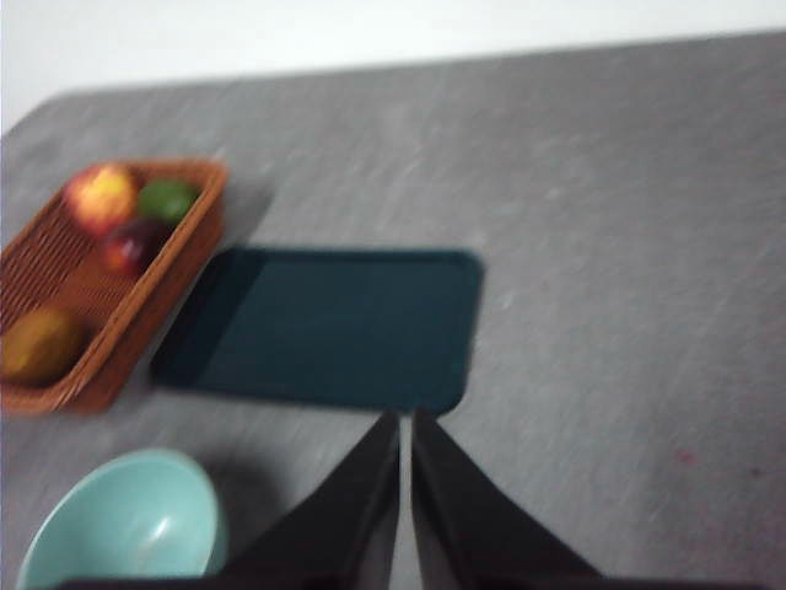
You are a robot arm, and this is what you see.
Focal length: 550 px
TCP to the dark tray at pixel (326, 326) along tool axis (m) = 0.32
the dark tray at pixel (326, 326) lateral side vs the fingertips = left
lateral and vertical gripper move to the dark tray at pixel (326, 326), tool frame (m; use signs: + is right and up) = [-0.06, -0.12]
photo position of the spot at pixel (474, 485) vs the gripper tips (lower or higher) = lower
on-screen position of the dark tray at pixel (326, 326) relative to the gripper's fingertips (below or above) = above
